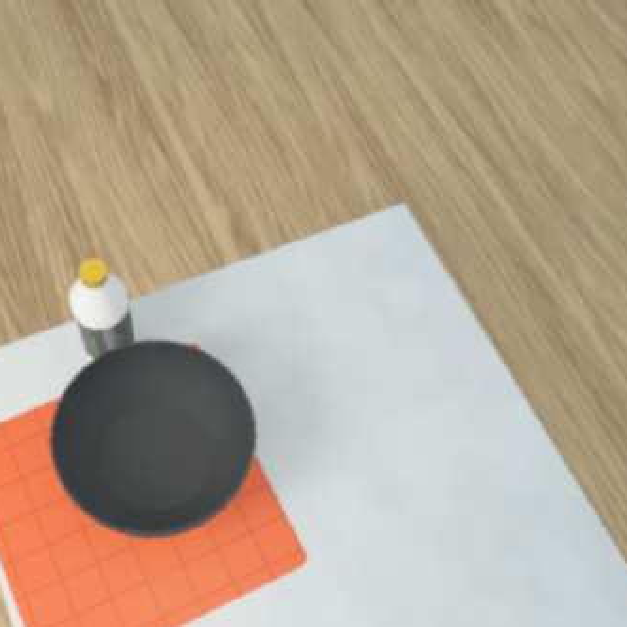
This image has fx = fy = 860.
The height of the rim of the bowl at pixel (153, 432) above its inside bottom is 3.1 inches.
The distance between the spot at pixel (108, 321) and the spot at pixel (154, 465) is 7.1 inches.
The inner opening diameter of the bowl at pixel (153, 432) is 8.6 inches.
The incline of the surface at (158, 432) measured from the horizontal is 0 deg.
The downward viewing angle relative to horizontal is 61 deg.
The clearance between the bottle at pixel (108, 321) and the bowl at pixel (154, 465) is 0.6 inches.
